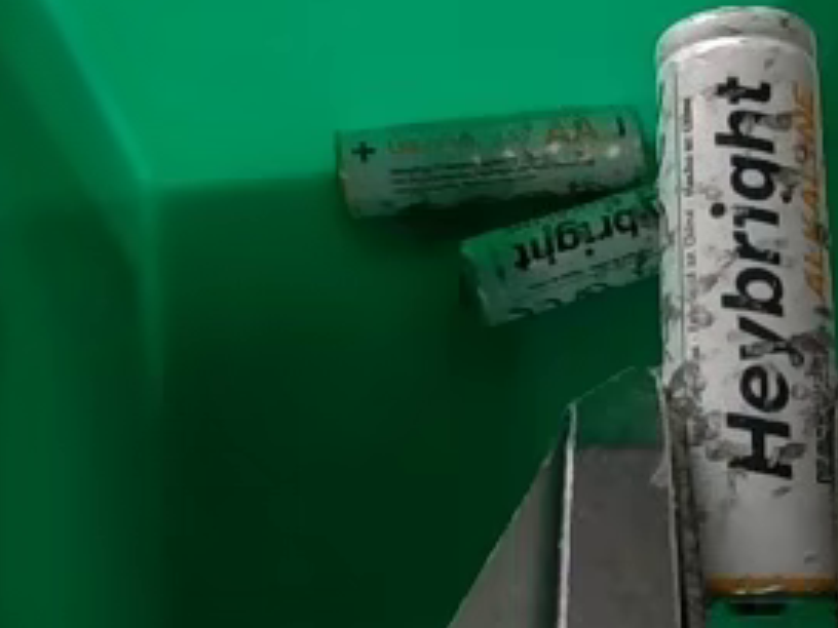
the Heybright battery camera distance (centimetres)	10
